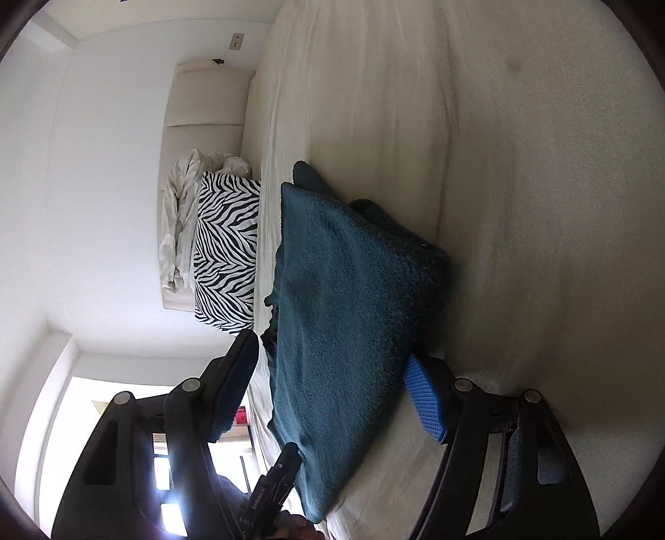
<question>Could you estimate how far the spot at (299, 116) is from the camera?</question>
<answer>34.6 cm, roughly.</answer>
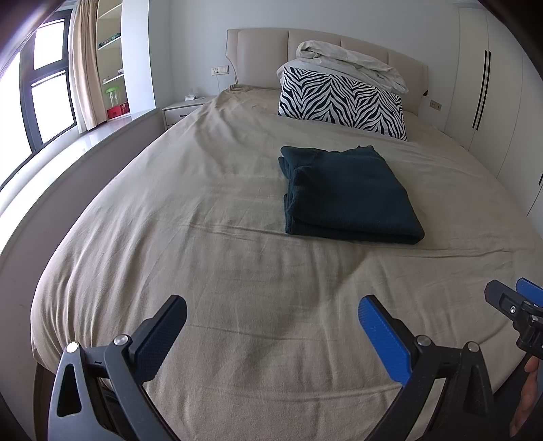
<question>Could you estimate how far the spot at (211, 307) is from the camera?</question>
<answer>19.9 cm, roughly.</answer>
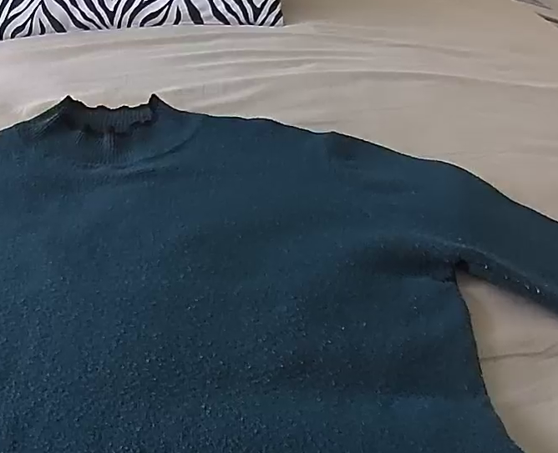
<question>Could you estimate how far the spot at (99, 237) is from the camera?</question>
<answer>28.7 cm, roughly.</answer>
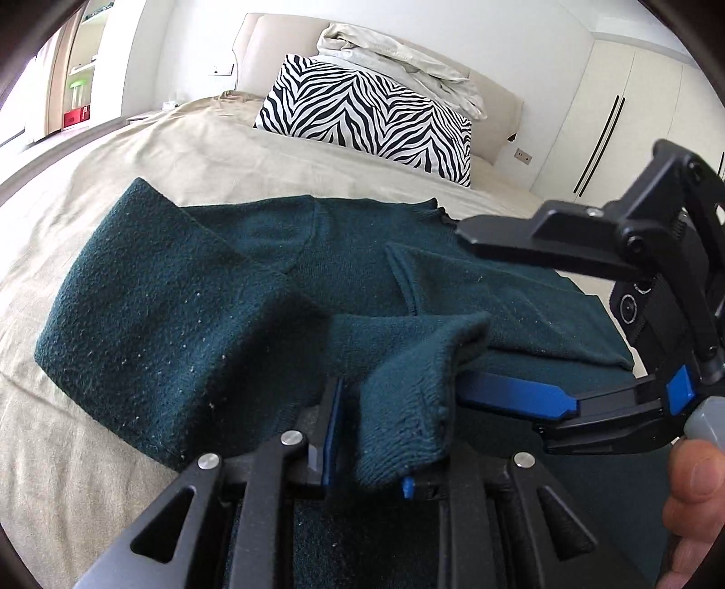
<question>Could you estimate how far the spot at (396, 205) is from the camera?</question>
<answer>30.0 cm, roughly.</answer>
